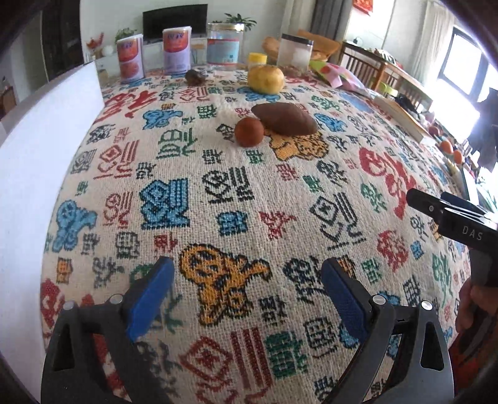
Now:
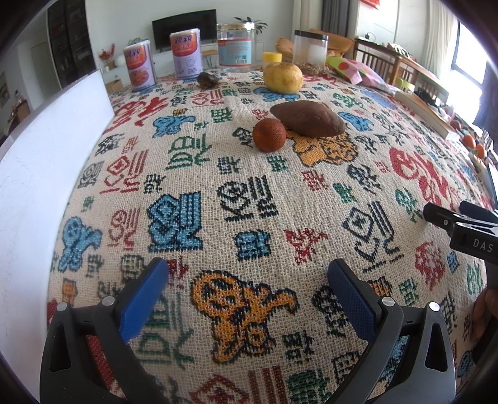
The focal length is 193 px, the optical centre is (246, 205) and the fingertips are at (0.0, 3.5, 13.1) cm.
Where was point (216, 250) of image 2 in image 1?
[201, 226]
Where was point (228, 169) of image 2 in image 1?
[212, 160]
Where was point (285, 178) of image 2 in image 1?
[261, 170]
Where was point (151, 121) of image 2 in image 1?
[140, 113]
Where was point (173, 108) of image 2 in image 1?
[161, 102]
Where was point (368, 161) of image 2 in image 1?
[337, 158]
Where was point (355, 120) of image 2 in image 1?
[330, 121]
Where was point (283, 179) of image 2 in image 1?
[259, 170]
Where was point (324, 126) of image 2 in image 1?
[298, 126]
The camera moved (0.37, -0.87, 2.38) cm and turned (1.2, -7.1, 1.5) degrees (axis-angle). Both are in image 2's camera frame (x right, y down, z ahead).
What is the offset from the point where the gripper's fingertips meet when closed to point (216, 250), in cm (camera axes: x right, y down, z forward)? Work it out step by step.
Match in image 1: (201, 226)
Lens distortion: small
Corrected for the turn = (201, 226) rotated by (-1.2, 7.1, -1.5) degrees = (226, 230)
Disparity in y = 230 - 250 = -20 px
Pixels from centre = 230 - 205 = 25 px
Depth = (focal length * move down - pixels from centre * move ahead) / disparity = (193 * (-0.87) - 25 * 2.38) / (-20) = (-167.91 - 59.5) / (-20) = -227.41 / (-20) = 11.4 cm
Right of the camera = (x - centre x) * depth / focal length = (216 - 246) * 11.4 / 193 = -1.8 cm
Down from the camera = (y - centre y) * depth / focal length = (250 - 205) * 11.4 / 193 = 2.7 cm
Offset = (right, down, depth) - fingertips = (-1.8, 2.7, 11.4) - (0.0, 3.5, 13.1) = (-1.8, -0.8, -1.7) cm
Would closing now pinch that exact spot? maybe
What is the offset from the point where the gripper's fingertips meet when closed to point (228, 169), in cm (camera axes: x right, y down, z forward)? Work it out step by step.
Match in image 1: (212, 160)
Lens distortion: small
Corrected for the turn = (212, 160) rotated by (-1.2, 7.1, -1.5) degrees = (235, 165)
Disparity in x = 235 - 228 = 7 px, too small to triangulate
Depth by eye ~ 16.3 cm
Right of the camera = (x - centre x) * depth / focal length = (228 - 246) * 16.3 / 193 = -1.5 cm
Down from the camera = (y - centre y) * depth / focal length = (169 - 205) * 16.3 / 193 = -3.0 cm
Offset = (right, down, depth) - fingertips = (-1.5, -3.0, 16.3) - (0.0, 3.5, 13.1) = (-1.5, -6.5, 3.2) cm
Would closing now pinch that exact spot? no
